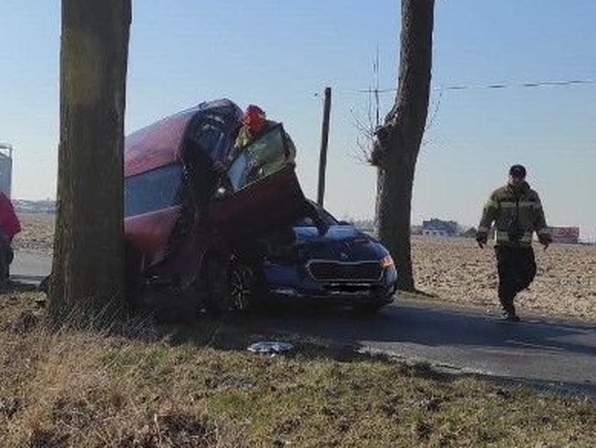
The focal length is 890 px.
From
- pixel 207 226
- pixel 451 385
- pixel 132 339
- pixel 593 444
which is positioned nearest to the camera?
pixel 593 444

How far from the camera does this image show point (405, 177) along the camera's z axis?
15.8m

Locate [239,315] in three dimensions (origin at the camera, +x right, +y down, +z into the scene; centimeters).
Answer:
(-66, 104, 1026)

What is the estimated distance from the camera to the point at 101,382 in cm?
578

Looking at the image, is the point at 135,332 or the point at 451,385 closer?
the point at 451,385

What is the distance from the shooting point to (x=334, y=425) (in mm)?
5243

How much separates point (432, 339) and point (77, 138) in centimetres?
400

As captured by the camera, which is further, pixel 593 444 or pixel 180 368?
pixel 180 368

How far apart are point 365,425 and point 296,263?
5.14 meters

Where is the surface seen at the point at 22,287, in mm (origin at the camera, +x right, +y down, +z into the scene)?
(-3667, 849, 12198)

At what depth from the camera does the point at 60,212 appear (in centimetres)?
860

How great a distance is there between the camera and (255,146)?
9.74m

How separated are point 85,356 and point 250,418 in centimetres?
156

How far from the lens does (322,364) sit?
7008mm

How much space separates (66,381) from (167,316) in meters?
3.37

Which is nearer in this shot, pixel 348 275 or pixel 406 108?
pixel 348 275

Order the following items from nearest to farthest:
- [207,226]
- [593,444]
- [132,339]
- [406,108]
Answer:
[593,444], [132,339], [207,226], [406,108]

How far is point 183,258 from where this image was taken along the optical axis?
9.34 metres

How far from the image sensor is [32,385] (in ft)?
18.9

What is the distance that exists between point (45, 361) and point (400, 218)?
10213mm

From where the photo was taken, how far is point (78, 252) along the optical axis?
845 cm

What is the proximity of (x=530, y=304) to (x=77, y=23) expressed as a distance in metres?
11.4

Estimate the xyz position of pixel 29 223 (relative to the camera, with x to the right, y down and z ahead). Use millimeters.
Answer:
(-18160, -50, 62104)
